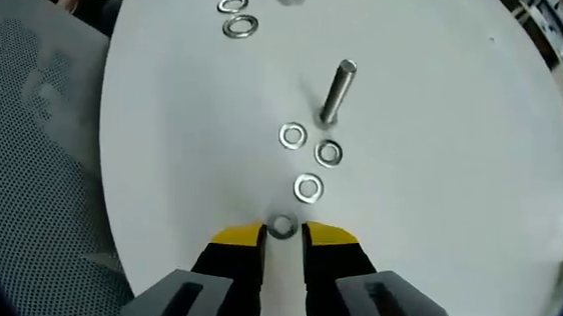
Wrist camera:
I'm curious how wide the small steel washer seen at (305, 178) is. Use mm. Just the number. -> 19
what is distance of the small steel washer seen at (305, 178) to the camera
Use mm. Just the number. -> 134
